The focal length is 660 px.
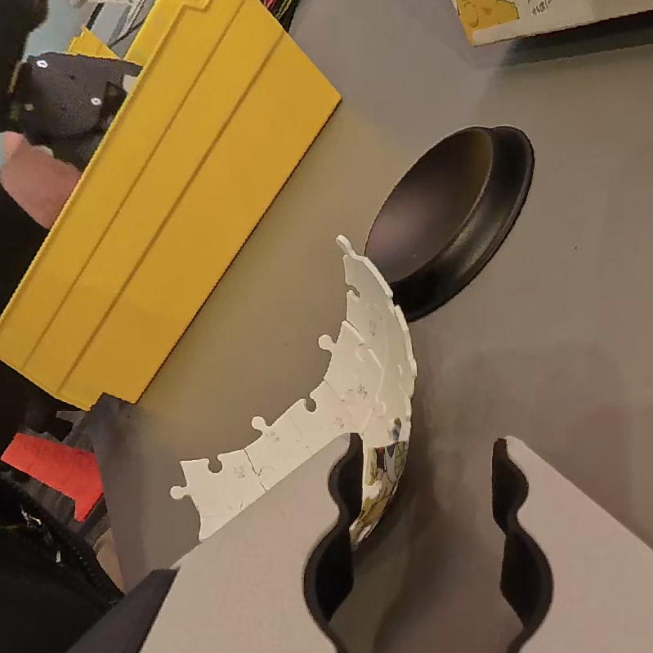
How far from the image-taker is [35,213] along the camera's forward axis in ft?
1.85

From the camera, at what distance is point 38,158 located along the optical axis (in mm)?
562

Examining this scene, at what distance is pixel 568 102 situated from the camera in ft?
0.88

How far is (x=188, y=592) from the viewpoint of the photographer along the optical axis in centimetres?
8.7

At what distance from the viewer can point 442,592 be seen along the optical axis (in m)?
0.18

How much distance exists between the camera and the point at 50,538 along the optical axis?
0.31 m

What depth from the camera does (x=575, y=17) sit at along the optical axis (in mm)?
262

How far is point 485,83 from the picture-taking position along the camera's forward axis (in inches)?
13.14

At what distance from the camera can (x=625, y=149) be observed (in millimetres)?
225
